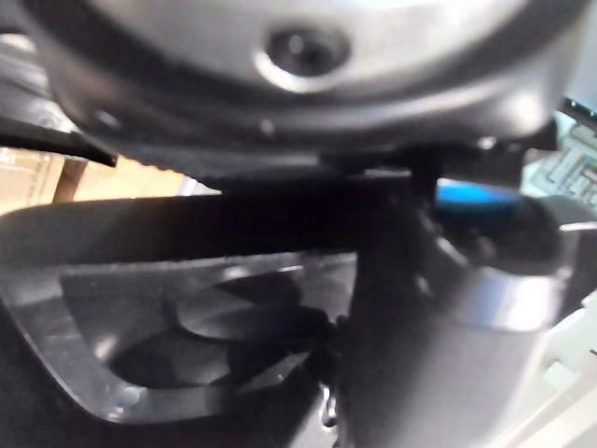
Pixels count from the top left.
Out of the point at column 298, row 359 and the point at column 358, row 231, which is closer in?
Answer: The point at column 358, row 231.
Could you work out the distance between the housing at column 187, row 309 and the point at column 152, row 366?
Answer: Roughly 26mm.
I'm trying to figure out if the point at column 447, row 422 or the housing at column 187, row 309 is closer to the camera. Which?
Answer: The point at column 447, row 422.
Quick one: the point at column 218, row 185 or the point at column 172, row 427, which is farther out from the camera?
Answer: The point at column 172, row 427.
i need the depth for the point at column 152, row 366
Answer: Roughly 89mm.
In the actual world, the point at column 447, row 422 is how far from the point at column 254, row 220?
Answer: Roughly 68mm.
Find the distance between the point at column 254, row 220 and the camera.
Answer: Roughly 81mm.
